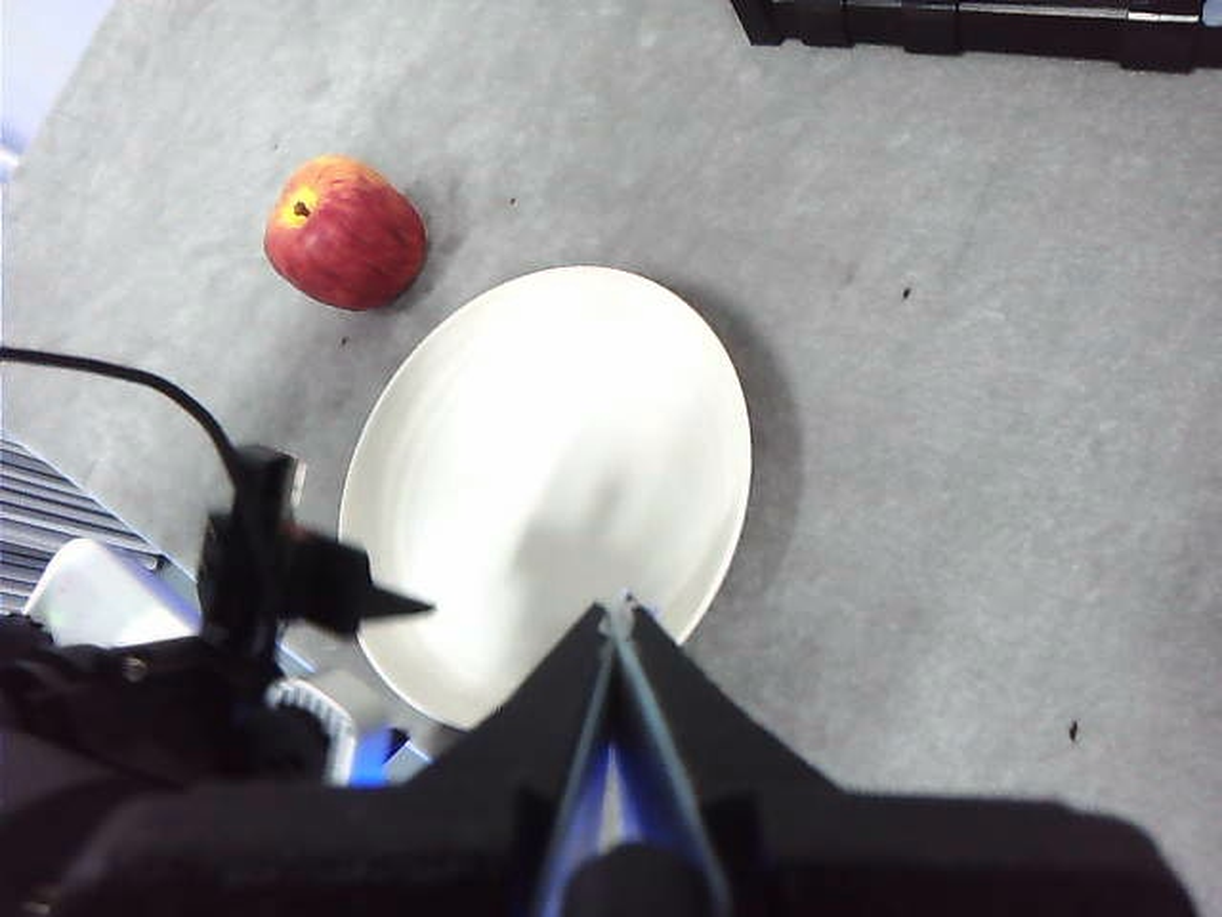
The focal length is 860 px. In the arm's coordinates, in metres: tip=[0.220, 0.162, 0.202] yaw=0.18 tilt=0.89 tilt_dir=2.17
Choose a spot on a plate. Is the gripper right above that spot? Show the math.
Plate: pixel (556, 461)
Where the gripper would land: (875, 744)
Offset right in the image ≈ -0.126 m
Offset up in the image ≈ 0.125 m
Image right, in the arm's axes = (cos(yaw), sin(yaw)) = (cos(0.18), sin(0.18)) = (0.984, 0.179)
Image up, in the arm's axes = (-sin(yaw), cos(yaw)) = (-0.179, 0.984)
Move = offset right × image right + offset up × image up = -0.126 × (0.984, 0.179) + 0.125 × (-0.179, 0.984) = (-0.146, 0.100) m
Target = tip + move = (0.220, 0.162) + (-0.146, 0.100) = (0.074, 0.262) m
Distance to move = √((-0.146)² + 0.100²) = 0.177 m
Lined up (within 0.02 m)? 0.177 ≥ 0.02, so no
